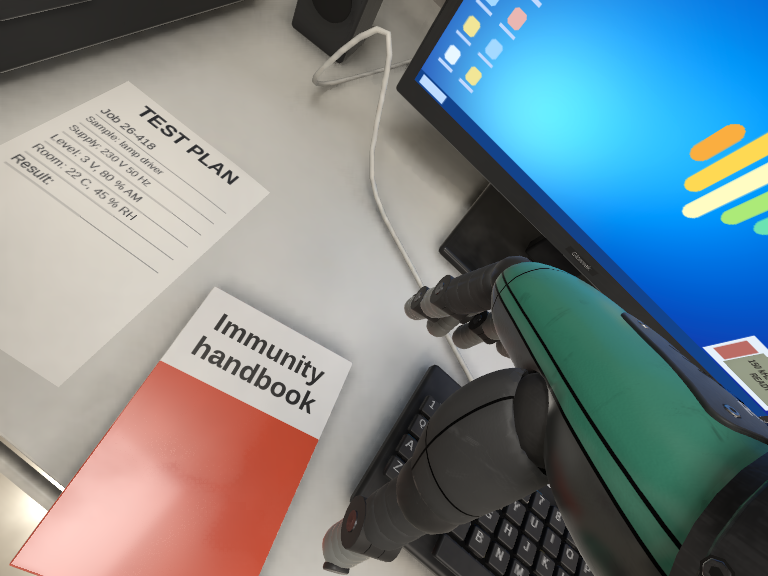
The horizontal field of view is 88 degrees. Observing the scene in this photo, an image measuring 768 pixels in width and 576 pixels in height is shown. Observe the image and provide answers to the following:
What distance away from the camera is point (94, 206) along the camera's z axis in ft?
0.948

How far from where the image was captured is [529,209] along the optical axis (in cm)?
38.9

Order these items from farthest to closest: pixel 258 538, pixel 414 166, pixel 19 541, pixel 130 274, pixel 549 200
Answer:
1. pixel 19 541
2. pixel 414 166
3. pixel 549 200
4. pixel 130 274
5. pixel 258 538

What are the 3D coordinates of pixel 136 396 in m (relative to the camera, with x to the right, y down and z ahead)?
(-0.153, 0.067, 0.246)

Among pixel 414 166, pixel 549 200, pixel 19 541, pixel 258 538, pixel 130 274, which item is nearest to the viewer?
pixel 258 538

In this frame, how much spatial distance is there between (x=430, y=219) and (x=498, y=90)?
14.4 cm

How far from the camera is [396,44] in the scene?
1.737 feet

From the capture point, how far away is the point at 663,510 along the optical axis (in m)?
0.061

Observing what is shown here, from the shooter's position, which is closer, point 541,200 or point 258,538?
point 258,538

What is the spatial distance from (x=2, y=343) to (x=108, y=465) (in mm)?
99

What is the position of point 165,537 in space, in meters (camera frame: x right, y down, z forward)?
(-0.125, 0.142, 0.227)

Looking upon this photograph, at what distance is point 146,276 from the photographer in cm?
28.7

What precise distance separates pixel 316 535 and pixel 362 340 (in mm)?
146

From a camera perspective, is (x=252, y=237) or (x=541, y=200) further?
(x=541, y=200)

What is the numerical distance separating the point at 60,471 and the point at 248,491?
0.105m

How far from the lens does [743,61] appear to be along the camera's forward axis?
244 mm

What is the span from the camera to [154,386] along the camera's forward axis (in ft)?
0.826

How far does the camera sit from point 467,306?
163mm

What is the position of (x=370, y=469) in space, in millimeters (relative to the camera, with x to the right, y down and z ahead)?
(-10, 135, 295)

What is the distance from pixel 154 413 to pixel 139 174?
186mm

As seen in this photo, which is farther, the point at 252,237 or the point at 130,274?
the point at 252,237

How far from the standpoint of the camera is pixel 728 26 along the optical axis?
9.36 inches

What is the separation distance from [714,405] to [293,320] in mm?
284
